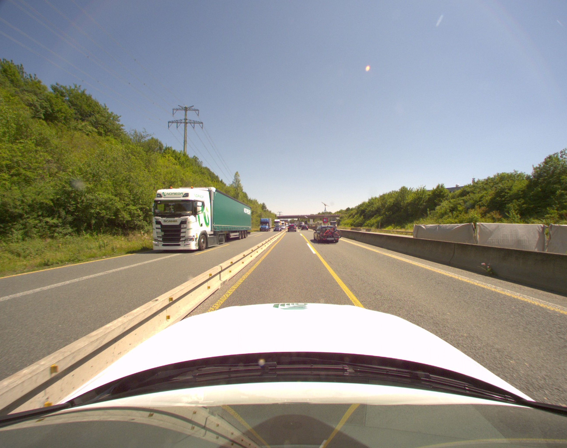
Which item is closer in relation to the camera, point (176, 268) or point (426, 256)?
point (176, 268)

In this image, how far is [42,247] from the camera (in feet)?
31.8

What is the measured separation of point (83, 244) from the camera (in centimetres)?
1188

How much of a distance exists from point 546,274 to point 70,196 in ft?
67.2

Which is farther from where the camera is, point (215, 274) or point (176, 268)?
point (176, 268)

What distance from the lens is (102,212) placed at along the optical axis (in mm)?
13657

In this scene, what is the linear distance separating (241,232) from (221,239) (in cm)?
663

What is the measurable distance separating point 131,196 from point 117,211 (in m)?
1.70

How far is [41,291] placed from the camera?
5.05 metres

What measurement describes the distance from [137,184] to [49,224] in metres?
6.41

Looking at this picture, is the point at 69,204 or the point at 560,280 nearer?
the point at 560,280

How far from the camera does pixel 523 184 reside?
104 feet

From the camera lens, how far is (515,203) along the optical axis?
30395 millimetres

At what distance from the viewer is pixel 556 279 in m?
4.79

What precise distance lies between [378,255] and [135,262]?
10.9 m

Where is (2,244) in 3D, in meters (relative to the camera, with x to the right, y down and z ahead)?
(-12.48, 0.93, 9.28)

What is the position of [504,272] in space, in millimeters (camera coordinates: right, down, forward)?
(6060, 1363, 5926)

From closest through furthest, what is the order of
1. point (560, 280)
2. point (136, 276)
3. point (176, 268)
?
point (560, 280) → point (136, 276) → point (176, 268)

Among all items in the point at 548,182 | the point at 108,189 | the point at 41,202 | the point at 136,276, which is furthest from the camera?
the point at 548,182

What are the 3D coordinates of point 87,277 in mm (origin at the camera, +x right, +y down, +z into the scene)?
(-6043, 1643, 6400)

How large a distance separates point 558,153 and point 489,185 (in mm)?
11135

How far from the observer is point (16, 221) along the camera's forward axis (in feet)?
33.1

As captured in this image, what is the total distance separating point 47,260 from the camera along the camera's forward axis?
841cm
